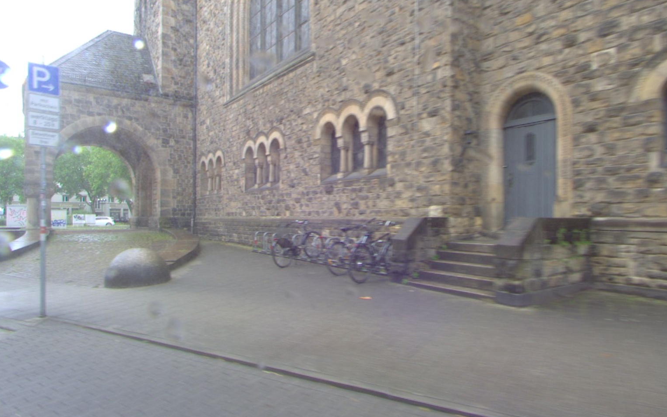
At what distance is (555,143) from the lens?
8.35 meters

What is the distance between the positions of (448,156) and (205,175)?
15258 millimetres

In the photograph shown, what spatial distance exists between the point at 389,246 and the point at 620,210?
13.2 ft

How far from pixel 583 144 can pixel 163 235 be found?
16.6 meters

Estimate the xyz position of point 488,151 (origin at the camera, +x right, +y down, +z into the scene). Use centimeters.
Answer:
(330, -117, 923)

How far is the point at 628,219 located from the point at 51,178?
20216 millimetres

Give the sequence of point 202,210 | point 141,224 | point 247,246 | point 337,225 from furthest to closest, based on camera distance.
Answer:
point 141,224, point 202,210, point 247,246, point 337,225

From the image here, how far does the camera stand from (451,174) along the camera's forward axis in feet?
28.7

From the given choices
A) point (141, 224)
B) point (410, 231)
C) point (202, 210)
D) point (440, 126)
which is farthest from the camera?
point (141, 224)

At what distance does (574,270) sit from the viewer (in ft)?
22.7

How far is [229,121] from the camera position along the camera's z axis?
1832 cm

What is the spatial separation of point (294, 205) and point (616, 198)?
348 inches

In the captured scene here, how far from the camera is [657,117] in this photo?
6780mm

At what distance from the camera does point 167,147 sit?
20.9 meters

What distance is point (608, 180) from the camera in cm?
731

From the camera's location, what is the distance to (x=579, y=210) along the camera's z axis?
771 cm

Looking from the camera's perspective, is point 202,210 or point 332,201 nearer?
point 332,201

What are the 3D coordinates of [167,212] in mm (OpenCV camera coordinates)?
(-8164, 193, 20958)

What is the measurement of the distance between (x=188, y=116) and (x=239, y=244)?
8.27 m

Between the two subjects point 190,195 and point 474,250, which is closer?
point 474,250

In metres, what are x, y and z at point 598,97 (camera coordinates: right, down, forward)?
(4.53, -1.83, 7.45)

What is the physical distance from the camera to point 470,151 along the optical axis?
894 centimetres

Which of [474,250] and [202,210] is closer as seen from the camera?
[474,250]
